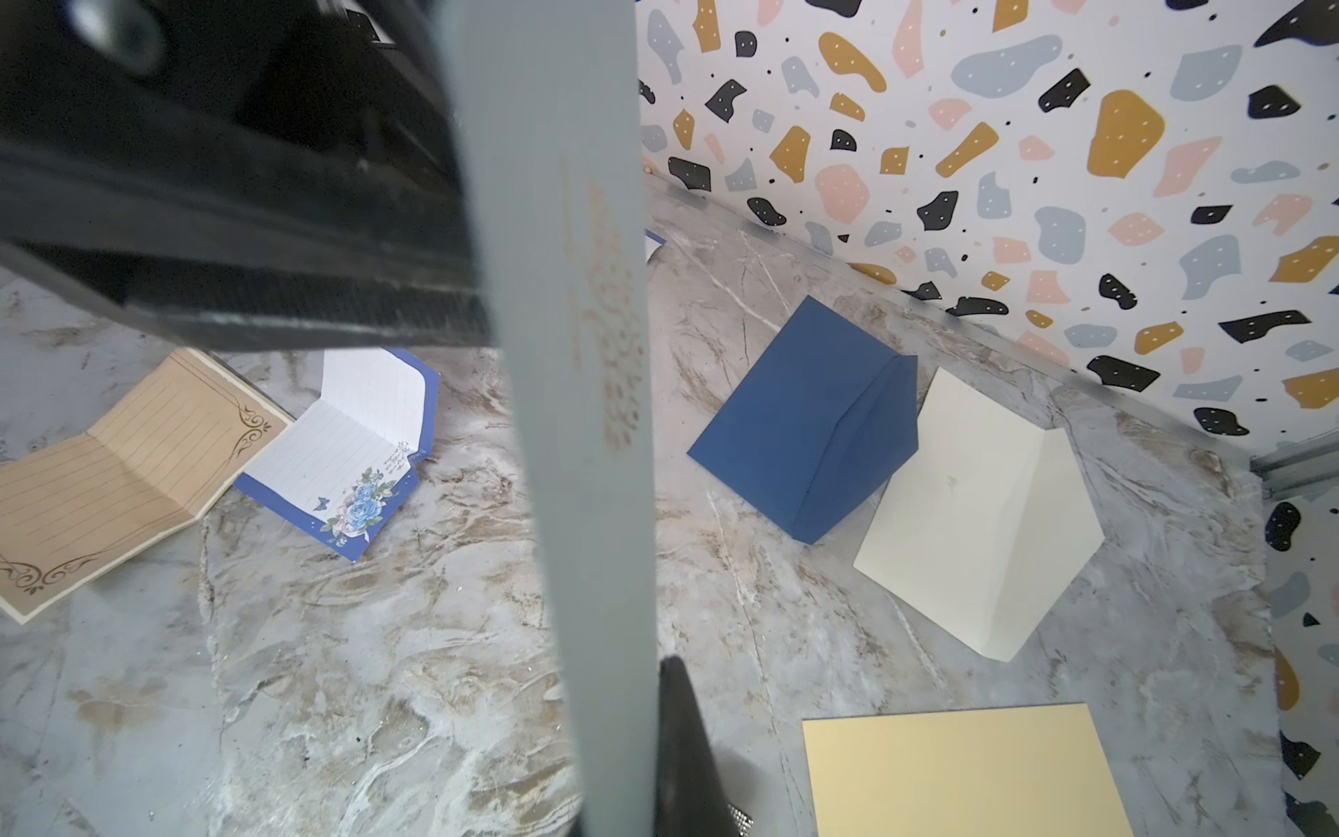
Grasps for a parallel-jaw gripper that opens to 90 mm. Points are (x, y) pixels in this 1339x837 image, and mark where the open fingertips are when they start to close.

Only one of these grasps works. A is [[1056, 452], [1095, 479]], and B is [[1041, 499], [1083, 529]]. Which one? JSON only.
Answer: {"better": "B", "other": "off_balance"}

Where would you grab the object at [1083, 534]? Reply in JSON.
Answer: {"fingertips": [[1028, 525], [1097, 555]]}

